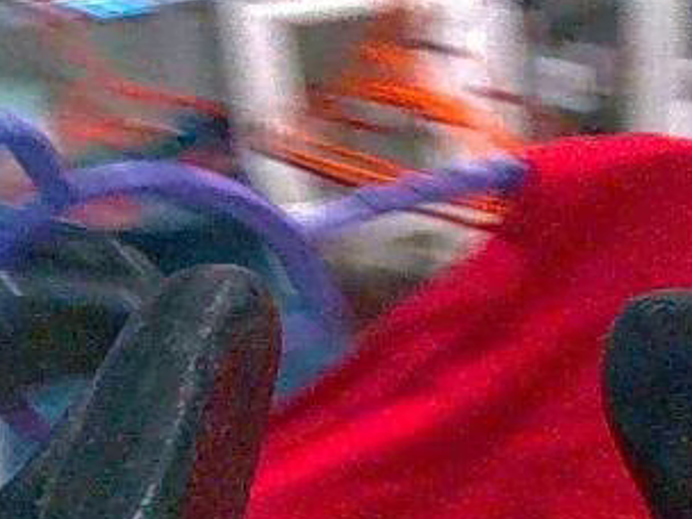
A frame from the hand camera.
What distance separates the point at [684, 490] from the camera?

Approx. 8.1cm

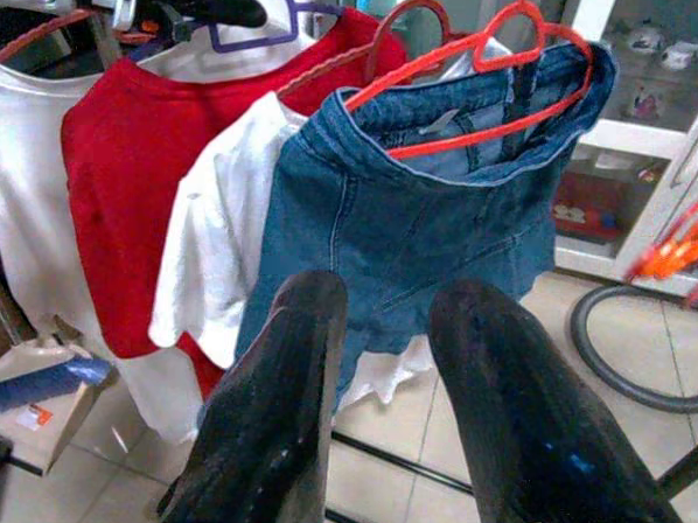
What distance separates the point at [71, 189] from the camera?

Approx. 42.7cm

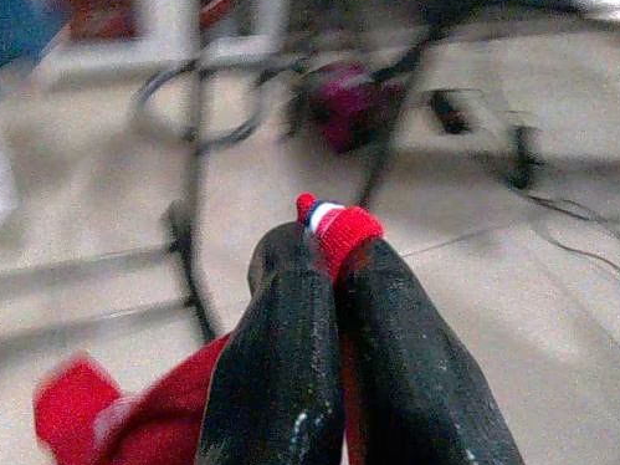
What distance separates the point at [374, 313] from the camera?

Approx. 7.0cm

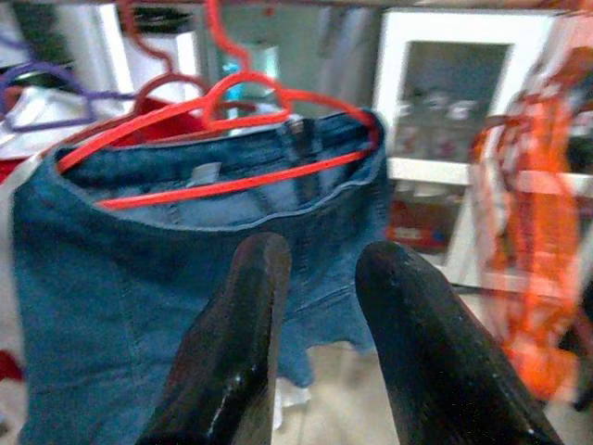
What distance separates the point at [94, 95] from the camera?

Approx. 42.9cm

